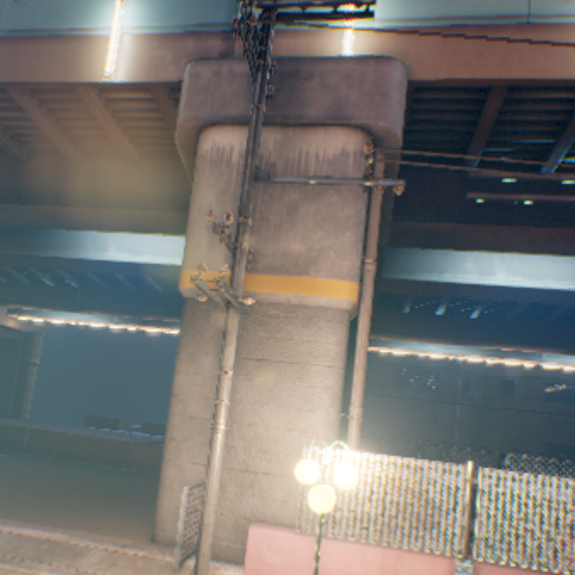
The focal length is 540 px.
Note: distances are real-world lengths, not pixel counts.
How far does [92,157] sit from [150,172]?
6.08 feet

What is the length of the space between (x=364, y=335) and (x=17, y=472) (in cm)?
1124

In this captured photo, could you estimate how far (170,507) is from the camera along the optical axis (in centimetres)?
905

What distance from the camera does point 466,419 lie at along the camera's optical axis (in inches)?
1966

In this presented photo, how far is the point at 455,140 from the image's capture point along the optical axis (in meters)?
13.4

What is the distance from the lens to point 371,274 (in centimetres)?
1015

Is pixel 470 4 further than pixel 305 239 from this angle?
Yes

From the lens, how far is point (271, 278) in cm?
982

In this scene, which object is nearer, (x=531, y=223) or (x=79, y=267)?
(x=531, y=223)

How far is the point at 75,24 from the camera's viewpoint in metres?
12.6

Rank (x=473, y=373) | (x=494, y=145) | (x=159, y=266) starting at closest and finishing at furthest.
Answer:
(x=494, y=145) → (x=159, y=266) → (x=473, y=373)

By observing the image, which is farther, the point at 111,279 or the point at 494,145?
the point at 111,279

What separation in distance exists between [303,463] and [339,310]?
3.89 meters

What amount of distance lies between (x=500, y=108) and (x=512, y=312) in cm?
1797

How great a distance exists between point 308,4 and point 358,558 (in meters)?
8.20

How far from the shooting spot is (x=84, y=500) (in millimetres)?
11771

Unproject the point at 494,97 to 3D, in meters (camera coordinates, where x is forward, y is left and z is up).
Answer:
(11.57, -4.01, 3.63)

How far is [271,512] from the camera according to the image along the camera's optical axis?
29.0ft

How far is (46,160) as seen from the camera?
1591 cm

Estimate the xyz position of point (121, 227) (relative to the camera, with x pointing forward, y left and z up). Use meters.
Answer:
(16.76, 5.14, 1.79)

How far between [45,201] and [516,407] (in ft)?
146

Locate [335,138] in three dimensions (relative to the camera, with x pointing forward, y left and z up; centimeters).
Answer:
(1034, -84, 262)

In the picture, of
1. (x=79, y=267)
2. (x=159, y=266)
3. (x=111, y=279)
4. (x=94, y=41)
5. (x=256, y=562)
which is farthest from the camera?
(x=111, y=279)
